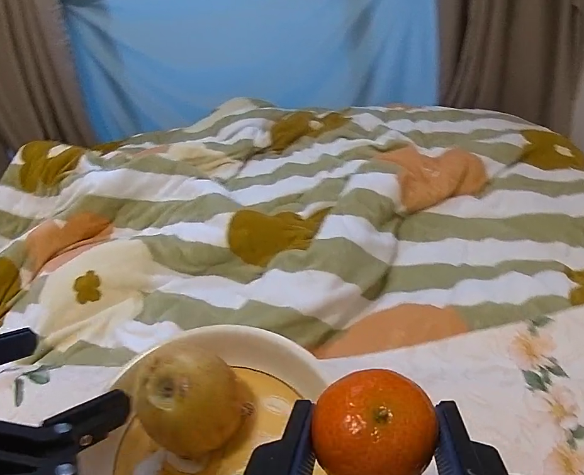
the spot at (523, 383) z distance from camera (millimeters) = 223
which nearer the spot at (497, 42) vs the spot at (223, 43) = spot at (497, 42)
depth to the spot at (477, 150) (millimeters) = 782
sensor-to-spot at (509, 347) distance (millimeters) = 252
depth reading for the spot at (201, 145) (millimeters) = 979
camera depth of the spot at (174, 108) (millimeters) = 1415
